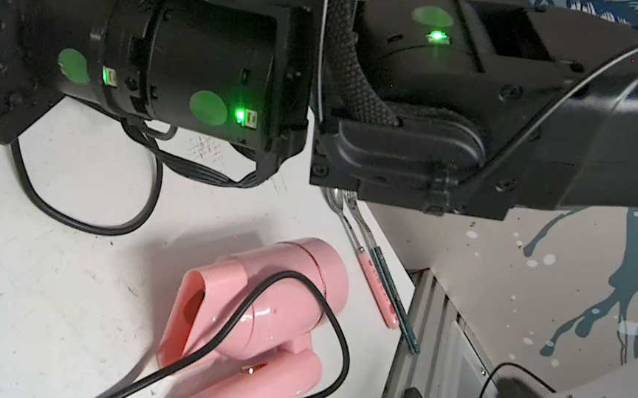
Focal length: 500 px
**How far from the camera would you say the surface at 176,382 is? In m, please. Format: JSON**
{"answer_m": 0.333}

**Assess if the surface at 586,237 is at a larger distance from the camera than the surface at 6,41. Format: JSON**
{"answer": true}

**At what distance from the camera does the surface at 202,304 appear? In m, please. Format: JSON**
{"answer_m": 0.306}

